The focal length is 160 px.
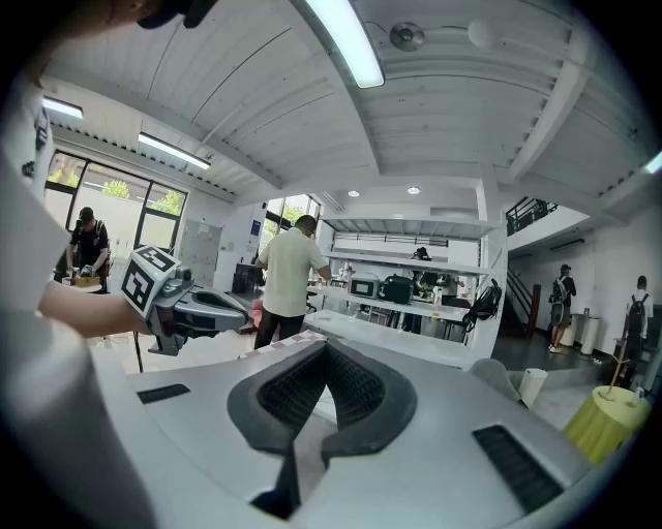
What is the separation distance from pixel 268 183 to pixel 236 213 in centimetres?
191.3

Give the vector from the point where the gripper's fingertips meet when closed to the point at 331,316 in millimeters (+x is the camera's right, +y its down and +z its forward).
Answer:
(33, 669, 1875)

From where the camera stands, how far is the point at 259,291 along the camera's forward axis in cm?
428.3

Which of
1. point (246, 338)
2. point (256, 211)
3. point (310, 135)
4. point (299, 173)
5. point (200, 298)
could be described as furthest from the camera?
point (256, 211)

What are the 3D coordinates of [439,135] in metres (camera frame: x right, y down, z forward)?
(1.243, -1.431, 1.270)

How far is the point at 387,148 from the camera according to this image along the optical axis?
1699 millimetres

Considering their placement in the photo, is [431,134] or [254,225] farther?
[254,225]

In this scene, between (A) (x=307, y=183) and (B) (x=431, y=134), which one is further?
(A) (x=307, y=183)

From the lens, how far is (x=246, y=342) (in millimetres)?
2055

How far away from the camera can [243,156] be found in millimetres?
2084

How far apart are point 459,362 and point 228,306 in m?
1.73

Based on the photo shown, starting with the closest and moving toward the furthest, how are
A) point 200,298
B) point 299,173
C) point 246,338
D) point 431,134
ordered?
point 200,298 < point 431,134 < point 246,338 < point 299,173

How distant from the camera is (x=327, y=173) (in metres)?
2.50

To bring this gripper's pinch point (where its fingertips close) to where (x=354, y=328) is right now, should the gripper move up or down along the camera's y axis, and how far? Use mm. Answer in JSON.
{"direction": "down", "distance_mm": 703}

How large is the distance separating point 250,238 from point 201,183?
2052 millimetres

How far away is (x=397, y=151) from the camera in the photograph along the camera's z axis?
5.623 ft

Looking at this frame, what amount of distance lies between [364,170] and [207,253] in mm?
3659

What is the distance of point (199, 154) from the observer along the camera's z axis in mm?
1924

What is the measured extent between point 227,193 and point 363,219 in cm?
383.2

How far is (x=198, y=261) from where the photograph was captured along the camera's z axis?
2.87 meters

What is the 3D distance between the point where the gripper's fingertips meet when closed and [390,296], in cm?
148.7

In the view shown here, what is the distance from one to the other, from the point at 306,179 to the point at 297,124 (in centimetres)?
122.1

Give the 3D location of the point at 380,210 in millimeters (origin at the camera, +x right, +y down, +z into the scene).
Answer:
(2254, -2293, 6619)

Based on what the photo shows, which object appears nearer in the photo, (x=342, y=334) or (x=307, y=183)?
(x=342, y=334)

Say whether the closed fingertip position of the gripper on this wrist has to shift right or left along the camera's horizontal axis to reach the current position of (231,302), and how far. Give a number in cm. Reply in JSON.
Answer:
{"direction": "left", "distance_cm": 15.6}

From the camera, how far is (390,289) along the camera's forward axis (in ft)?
4.78

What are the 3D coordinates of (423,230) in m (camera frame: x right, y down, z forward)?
(1.097, -0.359, 1.653)
